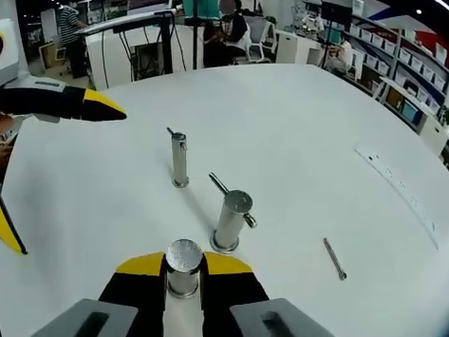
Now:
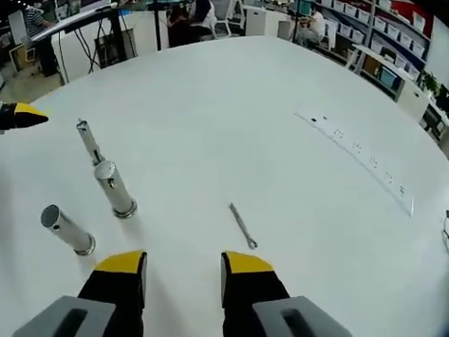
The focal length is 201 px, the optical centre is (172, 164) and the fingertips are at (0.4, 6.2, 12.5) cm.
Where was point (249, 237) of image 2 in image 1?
[339, 269]
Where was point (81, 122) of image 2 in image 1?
[176, 134]
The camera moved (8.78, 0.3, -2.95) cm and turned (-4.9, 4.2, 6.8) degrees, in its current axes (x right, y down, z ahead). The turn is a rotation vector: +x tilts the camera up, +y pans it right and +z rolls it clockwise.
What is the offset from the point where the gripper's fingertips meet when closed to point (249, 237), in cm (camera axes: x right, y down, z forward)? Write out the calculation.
Same point in image 1: (339, 269)
Lens distortion: too large to triangulate
Estimated depth ≈ 17.1 cm
Right of the camera ≈ 7.2 cm
Down from the camera ≈ 6.9 cm
From the fingertips = (right, down, depth) − fingertips = (7.2, 6.9, 17.1) − (0.4, 6.2, 12.5) = (6.8, 0.7, 4.6) cm
Between the fingers? no
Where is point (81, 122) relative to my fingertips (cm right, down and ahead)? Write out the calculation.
Same point in image 1: (176, 134)
Lens distortion: too large to triangulate
Estimated depth ≈ 20.7 cm
Right of the camera ≈ -10.3 cm
Down from the camera ≈ -4.7 cm
From the fingertips = (right, down, depth) − fingertips = (-10.3, -4.7, 20.7) − (0.4, 6.2, 12.5) = (-10.7, -10.9, 8.2) cm
Between the fingers? no
